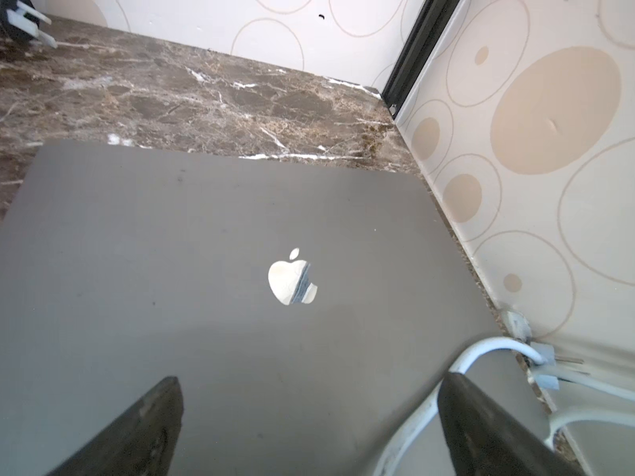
**Question:** How much extra distance from the camera does the spot at [508, 179] have compared with the dark grey laptop at [222, 255]?
(A) 5.0 inches
(B) 7.4 inches
(C) 3.4 inches
**Answer:** A

**Question:** What distance is the spot at [59, 176] from the camera at?
(A) 6.4 inches
(B) 27.7 inches
(C) 13.3 inches
**Answer:** A

**Question:** Length of the straight line joining the spot at [253, 238] and the dark grey laptop at [222, 255]?
**Answer:** 0.9 inches

**Question:** What is the Euclidean distance between the spot at [508, 179] and the spot at [169, 284]?
(A) 20.3 inches
(B) 13.2 inches
**Answer:** B

**Question:** What is the depth value of the spot at [427, 29]?
(A) 10.0 inches
(B) 20.9 inches
(C) 14.5 inches
**Answer:** C

**Question:** Compared with the spot at [605, 260], is the spot at [264, 288] farther from the camera?
(A) No
(B) Yes
**Answer:** A

**Question:** Looking from the camera, how much further away is the spot at [253, 238] than the spot at [169, 284]?
(A) 1.3 inches
(B) 0.7 inches
(C) 2.3 inches
**Answer:** A

**Question:** Distance of the spot at [59, 176] relative to the spot at [605, 260]?
(A) 7.3 inches
(B) 15.9 inches
**Answer:** B

